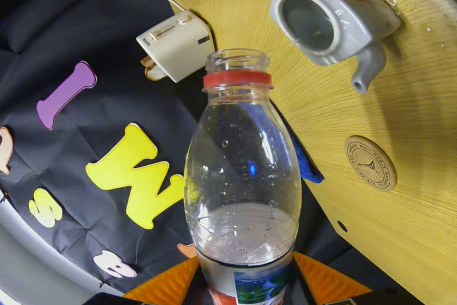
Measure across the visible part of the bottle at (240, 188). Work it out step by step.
Physical size ≈ 5.6 cm
Edges: (185, 188), (301, 188)
Size in the image = 301 - 185 = 116 px
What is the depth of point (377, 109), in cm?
17.7
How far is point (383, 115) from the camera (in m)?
0.174
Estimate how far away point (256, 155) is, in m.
0.083
